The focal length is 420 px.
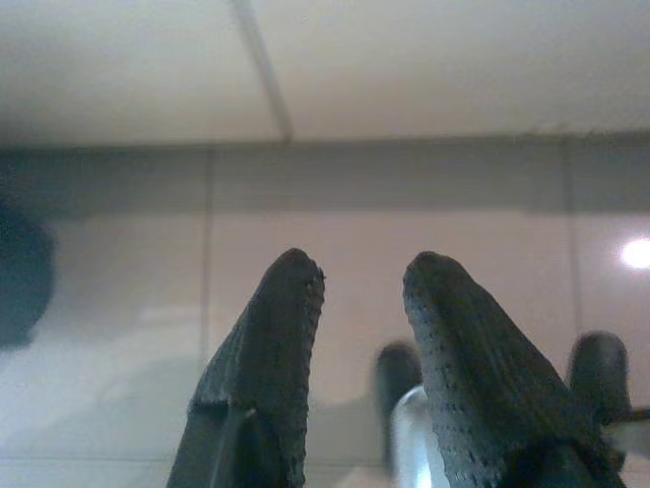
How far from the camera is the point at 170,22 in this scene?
0.39 meters

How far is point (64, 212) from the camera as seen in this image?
32.21 inches

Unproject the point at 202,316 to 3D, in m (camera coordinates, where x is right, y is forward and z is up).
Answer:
(-0.207, 0.674, -0.116)

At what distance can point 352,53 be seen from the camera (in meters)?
0.44

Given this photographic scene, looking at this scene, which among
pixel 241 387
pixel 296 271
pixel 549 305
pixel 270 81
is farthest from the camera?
pixel 549 305

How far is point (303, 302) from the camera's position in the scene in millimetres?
81

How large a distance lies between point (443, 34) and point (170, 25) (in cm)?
26.9

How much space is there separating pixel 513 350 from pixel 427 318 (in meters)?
0.02

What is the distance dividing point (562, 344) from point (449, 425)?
0.66 meters

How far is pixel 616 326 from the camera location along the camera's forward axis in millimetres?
623

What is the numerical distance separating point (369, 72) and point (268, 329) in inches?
18.27

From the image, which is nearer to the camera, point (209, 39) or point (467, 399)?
point (467, 399)

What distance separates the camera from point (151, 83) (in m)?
0.50

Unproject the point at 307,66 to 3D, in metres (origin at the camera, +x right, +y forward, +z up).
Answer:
(-0.024, 0.464, 0.204)

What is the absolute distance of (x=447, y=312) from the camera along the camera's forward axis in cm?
7.5

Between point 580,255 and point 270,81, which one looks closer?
point 270,81

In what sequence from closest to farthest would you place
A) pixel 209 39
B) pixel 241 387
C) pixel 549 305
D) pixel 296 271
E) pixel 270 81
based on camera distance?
pixel 241 387
pixel 296 271
pixel 209 39
pixel 270 81
pixel 549 305

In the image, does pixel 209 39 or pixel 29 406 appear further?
pixel 29 406

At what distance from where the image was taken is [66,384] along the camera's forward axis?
2.235ft

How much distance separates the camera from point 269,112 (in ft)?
1.95

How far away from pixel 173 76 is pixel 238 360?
504mm

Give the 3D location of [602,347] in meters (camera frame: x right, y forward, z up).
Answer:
(0.374, 0.557, -0.137)
